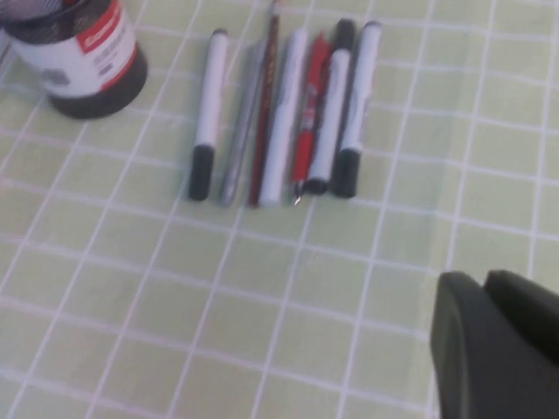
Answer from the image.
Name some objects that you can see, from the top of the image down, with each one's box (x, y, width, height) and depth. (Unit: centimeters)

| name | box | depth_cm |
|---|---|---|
| brown pencil | [249, 0, 31, 207] | 38.7 |
| white marker | [305, 19, 50, 176] | 35.9 |
| white marker | [331, 21, 51, 177] | 35.8 |
| white marker | [259, 29, 48, 177] | 37.9 |
| white marker | [189, 29, 39, 172] | 39.0 |
| red pen | [292, 33, 39, 172] | 39.6 |
| silver pen | [220, 41, 46, 166] | 41.2 |

